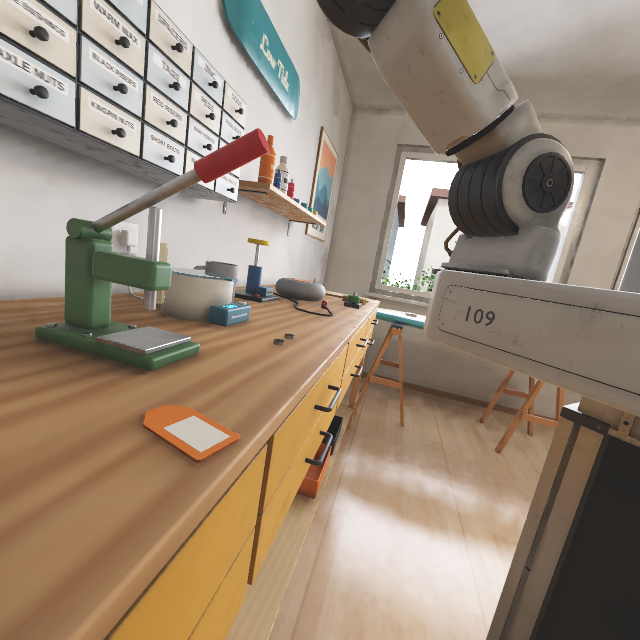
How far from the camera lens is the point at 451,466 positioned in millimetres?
1826

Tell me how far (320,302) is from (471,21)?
110.0 centimetres

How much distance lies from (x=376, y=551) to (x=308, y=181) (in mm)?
2076

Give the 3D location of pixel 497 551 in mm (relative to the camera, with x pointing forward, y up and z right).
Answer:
(1280, -969, 743)

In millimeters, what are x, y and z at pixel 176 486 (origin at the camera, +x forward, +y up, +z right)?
(215, -117, -101)

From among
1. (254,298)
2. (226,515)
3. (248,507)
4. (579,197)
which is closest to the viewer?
(226,515)

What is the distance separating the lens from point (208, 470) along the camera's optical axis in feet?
0.773

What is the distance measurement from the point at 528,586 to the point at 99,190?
1.154 meters

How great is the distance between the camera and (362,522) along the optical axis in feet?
4.303

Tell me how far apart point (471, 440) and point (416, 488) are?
2.735 ft

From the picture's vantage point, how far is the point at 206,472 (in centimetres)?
23.3

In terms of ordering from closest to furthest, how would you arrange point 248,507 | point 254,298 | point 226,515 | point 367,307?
1. point 226,515
2. point 248,507
3. point 254,298
4. point 367,307

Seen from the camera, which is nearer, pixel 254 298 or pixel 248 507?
pixel 248 507

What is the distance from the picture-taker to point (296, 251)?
7.036ft

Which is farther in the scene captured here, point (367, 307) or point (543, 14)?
point (543, 14)

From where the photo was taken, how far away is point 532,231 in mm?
324

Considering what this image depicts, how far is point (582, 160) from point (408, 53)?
10.252 ft

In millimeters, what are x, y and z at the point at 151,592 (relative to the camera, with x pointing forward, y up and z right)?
(187, -167, -103)

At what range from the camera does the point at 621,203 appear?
2.382 m

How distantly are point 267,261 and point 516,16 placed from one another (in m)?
1.835

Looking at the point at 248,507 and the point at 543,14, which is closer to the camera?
the point at 248,507

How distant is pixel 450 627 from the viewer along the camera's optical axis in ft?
3.170

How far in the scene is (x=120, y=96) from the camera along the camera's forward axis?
1.896ft
